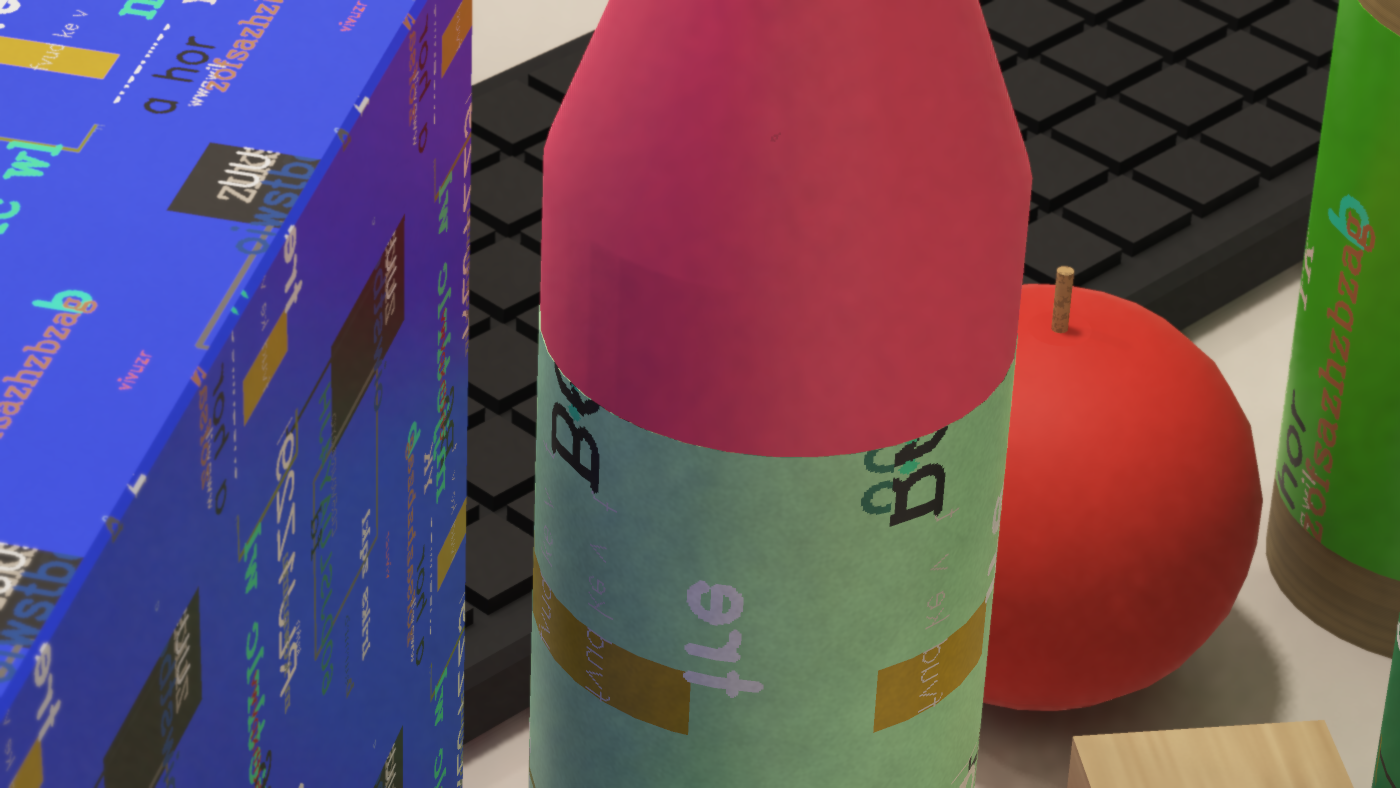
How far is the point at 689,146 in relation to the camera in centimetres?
51.5

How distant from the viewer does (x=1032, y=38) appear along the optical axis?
81.7 cm

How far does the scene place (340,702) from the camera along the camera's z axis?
483 millimetres

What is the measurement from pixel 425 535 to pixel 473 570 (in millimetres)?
162

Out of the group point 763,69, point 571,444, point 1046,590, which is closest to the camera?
point 763,69

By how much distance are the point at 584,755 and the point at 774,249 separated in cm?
8.6

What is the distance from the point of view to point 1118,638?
25.47 inches

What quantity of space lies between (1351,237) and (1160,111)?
0.452 ft

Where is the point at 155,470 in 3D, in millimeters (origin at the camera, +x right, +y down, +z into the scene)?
(-49, 7, 399)

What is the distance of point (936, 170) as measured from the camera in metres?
0.518

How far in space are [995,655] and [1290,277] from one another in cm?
15.9

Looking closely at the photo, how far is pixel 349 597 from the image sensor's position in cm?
47.9

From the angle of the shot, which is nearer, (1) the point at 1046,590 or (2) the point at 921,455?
(2) the point at 921,455

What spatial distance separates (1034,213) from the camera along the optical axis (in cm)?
76.8

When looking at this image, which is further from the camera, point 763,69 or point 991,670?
point 991,670

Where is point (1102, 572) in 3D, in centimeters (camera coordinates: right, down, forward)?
(5.8, 2.6, 64.1)

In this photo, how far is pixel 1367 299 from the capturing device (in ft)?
2.176

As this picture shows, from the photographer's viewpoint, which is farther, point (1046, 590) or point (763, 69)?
point (1046, 590)

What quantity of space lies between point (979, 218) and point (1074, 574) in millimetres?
127

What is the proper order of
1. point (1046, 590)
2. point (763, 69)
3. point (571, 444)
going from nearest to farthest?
1. point (763, 69)
2. point (571, 444)
3. point (1046, 590)

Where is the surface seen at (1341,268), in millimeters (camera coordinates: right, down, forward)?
(97, -19, 666)

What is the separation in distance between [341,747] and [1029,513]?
17.7 centimetres

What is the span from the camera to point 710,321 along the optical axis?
1.706ft
